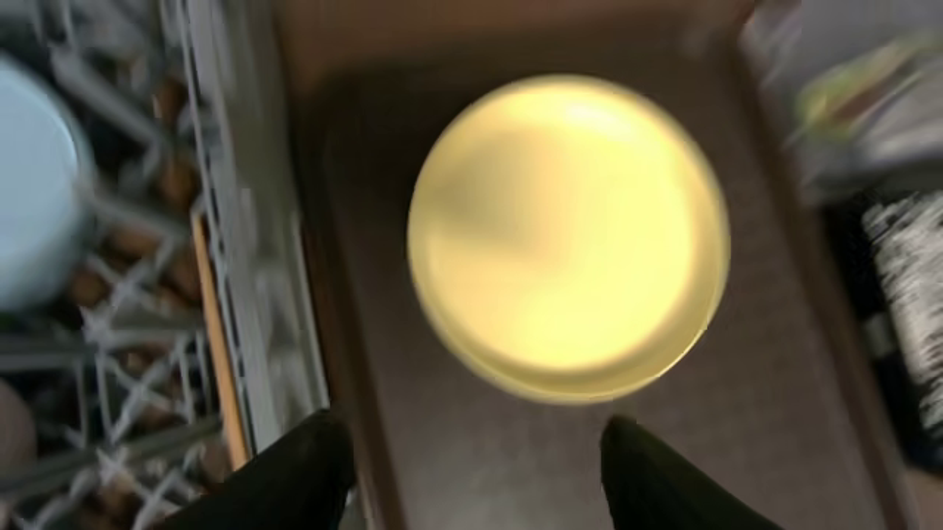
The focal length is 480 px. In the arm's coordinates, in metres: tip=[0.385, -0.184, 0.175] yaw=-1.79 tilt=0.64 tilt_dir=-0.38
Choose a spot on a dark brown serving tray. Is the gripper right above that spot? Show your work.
Dark brown serving tray: at (479, 458)
Spot straight below the gripper: (434, 380)
Offset right in the picture ≈ 0.026 m
Offset up in the picture ≈ -0.043 m
Picture right, in the arm's axes = (cos(yaw), sin(yaw)) = (cos(-1.79), sin(-1.79)) = (-0.217, -0.976)
Picture up, in the arm's axes = (-sin(yaw), cos(yaw)) = (0.976, -0.217)
Move = offset right · picture right + offset up · picture up = 0.026 · (-0.217, -0.976) + (-0.043) · (0.976, -0.217) = (-0.048, -0.016) m
Goal = tip + move = (0.385, -0.184) + (-0.048, -0.016) = (0.337, -0.200) m
Length of the move = √((-0.048)² + (-0.016)²) = 0.051 m
Lined up (within 0.02 m)? 0.051 ≥ 0.02, so no
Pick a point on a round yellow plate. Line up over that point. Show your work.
Round yellow plate: at (570, 237)
Spot straight below the gripper: (434, 380)
Offset right in the picture ≈ 0.081 m
Offset up in the picture ≈ 0.087 m
Picture right, in the arm's axes = (cos(yaw), sin(yaw)) = (cos(-1.79), sin(-1.79)) = (-0.217, -0.976)
Picture up, in the arm's axes = (-sin(yaw), cos(yaw)) = (0.976, -0.217)
Move = offset right · picture right + offset up · picture up = 0.081 · (-0.217, -0.976) + 0.087 · (0.976, -0.217) = (0.067, -0.098) m
Goal = tip + move = (0.385, -0.184) + (0.067, -0.098) = (0.452, -0.282) m
Length of the move = √(0.067² + (-0.098)²) = 0.119 m
Lined up to begin with (within 0.02 m)? 0.119 ≥ 0.02, so no
